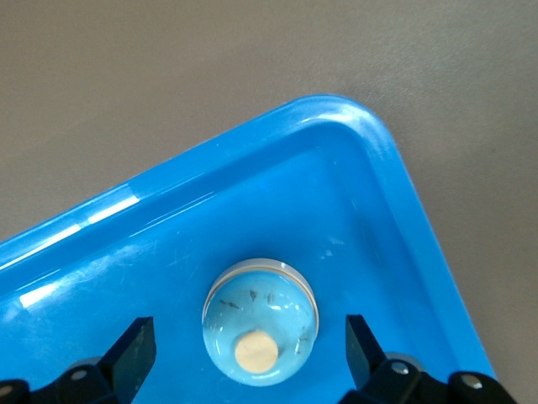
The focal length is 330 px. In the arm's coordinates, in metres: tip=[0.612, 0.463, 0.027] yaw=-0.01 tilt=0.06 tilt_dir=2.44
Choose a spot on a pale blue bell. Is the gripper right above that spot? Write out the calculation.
Pale blue bell: at (261, 320)
Spot straight below the gripper: (249, 321)
Gap right in the picture ≈ 0.007 m
Gap up in the picture ≈ 0.005 m
Picture right, in the arm's axes = (cos(yaw), sin(yaw)) = (cos(-0.01), sin(-0.01)) = (1.000, -0.010)
Picture up, in the arm's axes = (-sin(yaw), cos(yaw)) = (0.010, 1.000)
Move = gap right * picture right + gap up * picture up = 0.007 * (1.000, -0.010) + 0.005 * (0.010, 1.000) = (0.007, 0.005) m
Goal = tip + move = (0.612, 0.463) + (0.007, 0.005) = (0.619, 0.468) m
Length of the move = sqrt(0.007^2 + 0.005^2) = 0.009 m
Lined up (within 0.02 m)? 0.009 < 0.02, so yes
